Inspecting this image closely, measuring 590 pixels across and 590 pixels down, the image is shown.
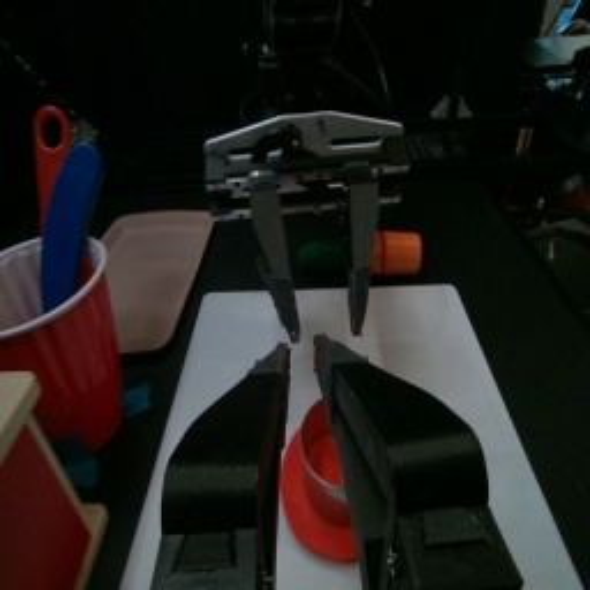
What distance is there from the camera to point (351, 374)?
107 millimetres

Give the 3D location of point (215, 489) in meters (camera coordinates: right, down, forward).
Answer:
(-0.016, 0.028, 0.070)

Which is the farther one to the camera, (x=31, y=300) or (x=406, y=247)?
(x=406, y=247)

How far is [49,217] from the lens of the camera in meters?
0.247

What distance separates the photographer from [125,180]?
57.5 cm

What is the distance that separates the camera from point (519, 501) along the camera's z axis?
22.8cm

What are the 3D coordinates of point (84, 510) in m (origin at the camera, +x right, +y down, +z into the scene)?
(-0.136, 0.104, 0.230)

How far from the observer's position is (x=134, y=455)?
266 mm

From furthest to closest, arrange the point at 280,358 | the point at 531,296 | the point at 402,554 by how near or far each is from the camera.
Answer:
the point at 531,296 > the point at 280,358 > the point at 402,554

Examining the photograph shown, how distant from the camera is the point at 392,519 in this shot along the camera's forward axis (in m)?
0.073

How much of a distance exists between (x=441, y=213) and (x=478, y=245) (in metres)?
0.068

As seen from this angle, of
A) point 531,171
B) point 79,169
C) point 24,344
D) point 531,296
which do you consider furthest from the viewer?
point 531,171

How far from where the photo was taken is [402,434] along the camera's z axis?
77mm

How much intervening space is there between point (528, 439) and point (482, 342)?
78 mm

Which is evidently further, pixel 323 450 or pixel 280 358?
pixel 323 450

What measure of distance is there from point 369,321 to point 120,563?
9.42 inches

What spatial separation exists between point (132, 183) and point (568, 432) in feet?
1.941

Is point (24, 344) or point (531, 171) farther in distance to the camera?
point (531, 171)

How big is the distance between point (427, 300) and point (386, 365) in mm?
84

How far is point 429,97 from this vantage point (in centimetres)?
64.6

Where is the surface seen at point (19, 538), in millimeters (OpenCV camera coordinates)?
(-130, 86, 168)

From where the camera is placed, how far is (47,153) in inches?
10.06

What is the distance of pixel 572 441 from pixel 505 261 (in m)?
0.180
